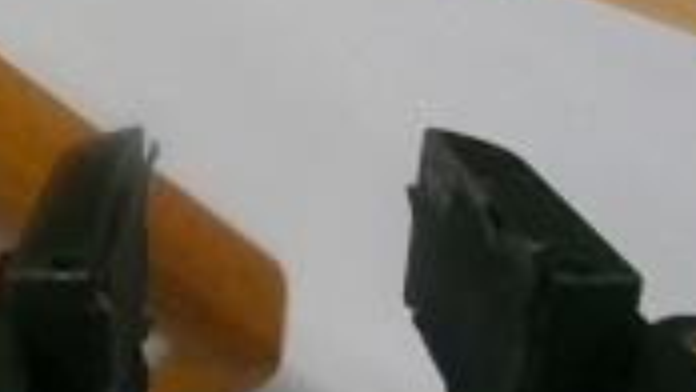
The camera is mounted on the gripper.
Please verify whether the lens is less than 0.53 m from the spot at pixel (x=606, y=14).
Yes
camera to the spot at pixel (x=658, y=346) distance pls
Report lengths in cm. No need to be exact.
7 cm
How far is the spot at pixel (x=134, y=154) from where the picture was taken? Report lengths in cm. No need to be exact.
10 cm
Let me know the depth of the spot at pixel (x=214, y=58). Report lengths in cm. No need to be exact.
33 cm
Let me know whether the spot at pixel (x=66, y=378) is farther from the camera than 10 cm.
No
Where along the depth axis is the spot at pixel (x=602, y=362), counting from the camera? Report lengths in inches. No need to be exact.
3 in
